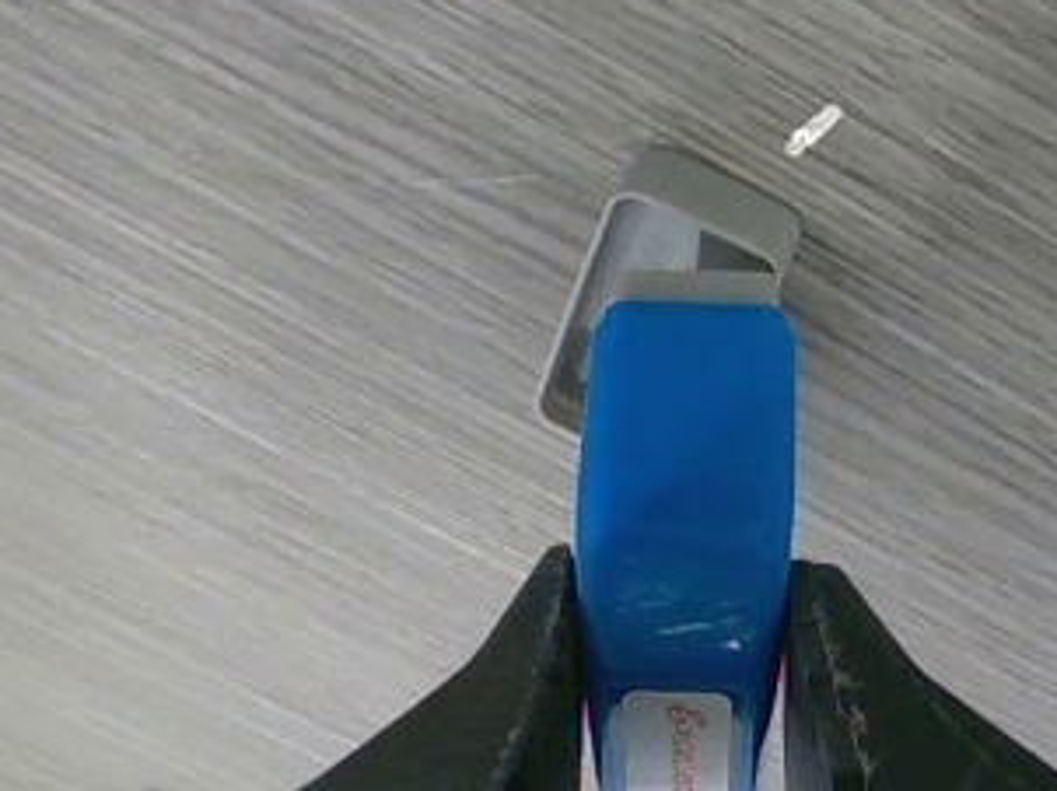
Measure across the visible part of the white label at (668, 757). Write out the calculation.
Physical span ≈ 1.0 cm
Opposite edges: (624, 757), (729, 757)
Span in the image = 729 - 624 = 105 px
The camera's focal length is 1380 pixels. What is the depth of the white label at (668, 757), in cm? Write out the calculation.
Distance from the camera = focal length · physical span / span in the image = 1380 · 1.0 / 105 = 13.1 cm
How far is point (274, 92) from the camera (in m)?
0.171
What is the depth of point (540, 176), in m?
0.168
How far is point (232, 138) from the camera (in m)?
0.178
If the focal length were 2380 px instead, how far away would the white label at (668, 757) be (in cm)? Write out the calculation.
Distance from the camera = focal length · physical span / span in the image = 2380 · 1.0 / 105 = 22.7 cm
